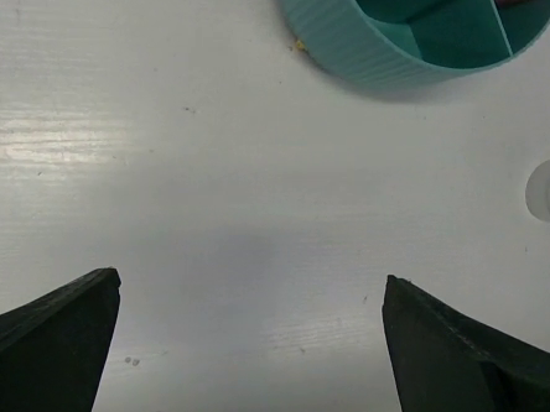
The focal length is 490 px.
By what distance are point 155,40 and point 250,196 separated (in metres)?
0.11

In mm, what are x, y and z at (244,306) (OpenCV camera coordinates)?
(-20, 66, 319)

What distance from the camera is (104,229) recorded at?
288 mm

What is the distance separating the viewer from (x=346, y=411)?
348mm

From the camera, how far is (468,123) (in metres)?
0.36

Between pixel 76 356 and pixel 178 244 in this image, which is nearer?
pixel 76 356

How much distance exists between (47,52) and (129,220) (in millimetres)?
105

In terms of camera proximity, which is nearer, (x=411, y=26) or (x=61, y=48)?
(x=61, y=48)

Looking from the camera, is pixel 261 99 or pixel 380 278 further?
pixel 380 278

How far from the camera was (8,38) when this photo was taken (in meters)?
0.27

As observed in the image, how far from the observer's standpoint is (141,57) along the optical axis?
0.29 meters

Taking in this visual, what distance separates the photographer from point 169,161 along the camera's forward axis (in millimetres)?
298

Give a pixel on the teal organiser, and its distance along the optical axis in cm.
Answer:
[367,46], 24.9 cm

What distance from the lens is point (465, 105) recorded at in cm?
36.1

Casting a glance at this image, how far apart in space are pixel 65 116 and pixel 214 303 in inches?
5.68

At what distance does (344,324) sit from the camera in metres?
0.34

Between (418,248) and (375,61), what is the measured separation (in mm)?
155

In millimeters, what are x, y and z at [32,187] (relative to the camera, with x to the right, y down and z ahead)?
(-138, -10, 274)
